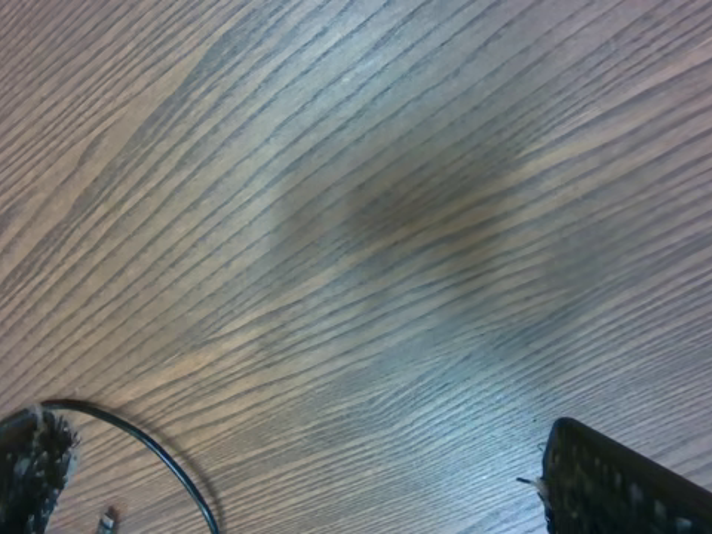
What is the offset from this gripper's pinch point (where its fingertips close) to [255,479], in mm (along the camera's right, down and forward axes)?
(-51, 93, 188)

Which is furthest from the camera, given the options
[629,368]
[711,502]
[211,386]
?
[211,386]

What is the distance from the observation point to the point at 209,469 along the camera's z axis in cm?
28.3

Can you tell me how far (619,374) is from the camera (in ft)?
0.809

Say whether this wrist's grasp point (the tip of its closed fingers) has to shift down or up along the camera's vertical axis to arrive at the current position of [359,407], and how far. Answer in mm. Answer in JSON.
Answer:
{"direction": "down", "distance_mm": 42}

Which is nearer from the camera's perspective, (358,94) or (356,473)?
(358,94)

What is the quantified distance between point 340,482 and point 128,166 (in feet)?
0.691

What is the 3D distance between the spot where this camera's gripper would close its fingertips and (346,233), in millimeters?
154

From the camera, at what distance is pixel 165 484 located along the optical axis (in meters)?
0.290

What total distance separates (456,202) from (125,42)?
178 mm

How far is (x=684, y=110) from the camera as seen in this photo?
0.214 m

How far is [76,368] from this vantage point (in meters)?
0.274

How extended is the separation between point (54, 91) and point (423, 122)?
18.7cm

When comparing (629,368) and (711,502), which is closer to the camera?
(711,502)

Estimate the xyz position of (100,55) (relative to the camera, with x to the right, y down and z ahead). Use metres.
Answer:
(-0.127, -0.105, 0.226)

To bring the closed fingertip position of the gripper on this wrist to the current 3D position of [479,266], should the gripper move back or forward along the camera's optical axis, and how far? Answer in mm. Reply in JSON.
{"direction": "forward", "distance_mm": 144}

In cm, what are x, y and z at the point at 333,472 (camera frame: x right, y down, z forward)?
(-1.4, 11.8, 27.6)

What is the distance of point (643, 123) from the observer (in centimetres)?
21.7

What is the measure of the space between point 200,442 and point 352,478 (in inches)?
3.59

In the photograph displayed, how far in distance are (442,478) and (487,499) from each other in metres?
0.027

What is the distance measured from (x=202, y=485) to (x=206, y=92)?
22.8 centimetres

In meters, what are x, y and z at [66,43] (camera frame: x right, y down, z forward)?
(-0.145, -0.112, 0.226)

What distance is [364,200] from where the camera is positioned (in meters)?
0.235

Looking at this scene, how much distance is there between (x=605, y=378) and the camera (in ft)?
0.812

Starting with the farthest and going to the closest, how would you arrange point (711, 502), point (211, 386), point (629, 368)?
point (211, 386) → point (629, 368) → point (711, 502)

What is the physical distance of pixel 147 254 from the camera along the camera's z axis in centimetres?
25.1

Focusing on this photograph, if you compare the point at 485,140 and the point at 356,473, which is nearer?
the point at 485,140
